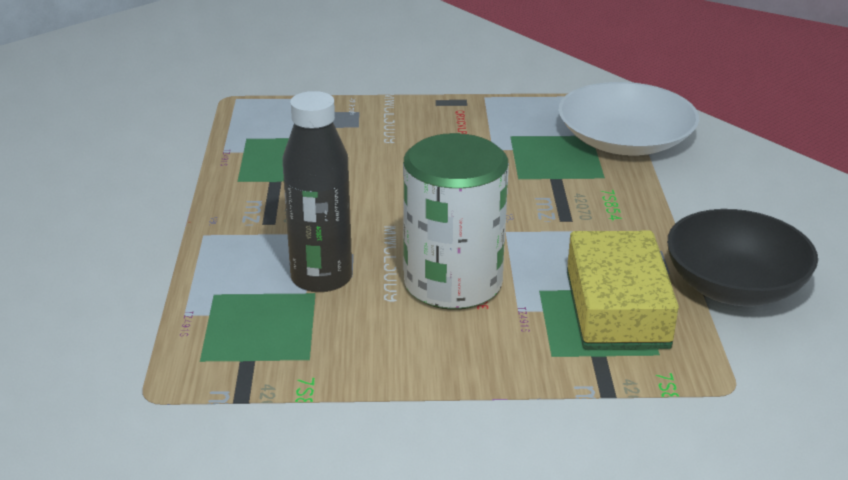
How far is the bottle @ (x=317, y=196) from me, looking through this camera, in meters? 0.818 m
The bowl @ (x=741, y=256) is how far from the camera, in meters? 0.896 m
How far is the can @ (x=454, y=220) from where the picture was taken, in meters? 0.799 m
Is the spot at (x=744, y=235) farther from the camera than the spot at (x=492, y=382), or is it the other way around? The spot at (x=744, y=235)
is the spot at (x=428, y=90) behind the sponge @ (x=621, y=291) depth-wise
Write 1 for yes and 0 for no. 1
What is the depth value of the spot at (x=595, y=60), in meters? 3.183 m
Quick sanity check: the spot at (x=218, y=335) more than 0.39 m out from the camera? Write 1 for yes and 0 for no. 1
